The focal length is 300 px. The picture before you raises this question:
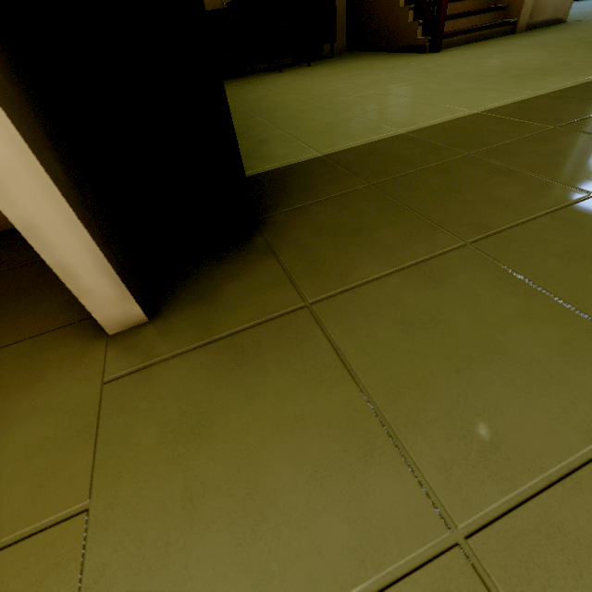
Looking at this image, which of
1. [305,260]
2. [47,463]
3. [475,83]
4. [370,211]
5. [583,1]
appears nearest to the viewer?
[47,463]

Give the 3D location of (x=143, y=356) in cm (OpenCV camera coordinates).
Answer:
(-36, 14, 69)

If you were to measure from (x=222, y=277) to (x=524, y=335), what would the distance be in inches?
29.5

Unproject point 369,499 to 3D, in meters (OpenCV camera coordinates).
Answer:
(0.11, 0.30, 0.44)

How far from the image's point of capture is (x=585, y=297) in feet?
2.15

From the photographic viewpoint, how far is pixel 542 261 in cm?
75

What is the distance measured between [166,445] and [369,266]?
63 centimetres

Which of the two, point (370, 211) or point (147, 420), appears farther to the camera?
point (370, 211)

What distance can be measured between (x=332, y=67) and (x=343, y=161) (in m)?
3.38

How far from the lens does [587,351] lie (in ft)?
1.85

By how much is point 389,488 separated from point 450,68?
3572mm

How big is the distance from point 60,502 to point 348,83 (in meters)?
3.49

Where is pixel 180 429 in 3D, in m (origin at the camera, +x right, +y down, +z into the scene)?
(-0.21, 0.25, 0.55)

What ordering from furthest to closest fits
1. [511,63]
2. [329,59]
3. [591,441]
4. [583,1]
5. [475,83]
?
[583,1] > [329,59] > [511,63] > [475,83] > [591,441]

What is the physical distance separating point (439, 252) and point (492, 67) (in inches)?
111

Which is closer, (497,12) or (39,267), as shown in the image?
(39,267)

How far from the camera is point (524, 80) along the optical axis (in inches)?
83.1

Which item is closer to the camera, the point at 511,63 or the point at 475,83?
the point at 475,83

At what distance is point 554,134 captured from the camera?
4.37 feet

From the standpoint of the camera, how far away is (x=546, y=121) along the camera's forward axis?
1.46 m

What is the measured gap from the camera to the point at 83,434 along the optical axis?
57 cm

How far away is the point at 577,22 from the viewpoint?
156 inches

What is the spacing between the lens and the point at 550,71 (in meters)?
2.19
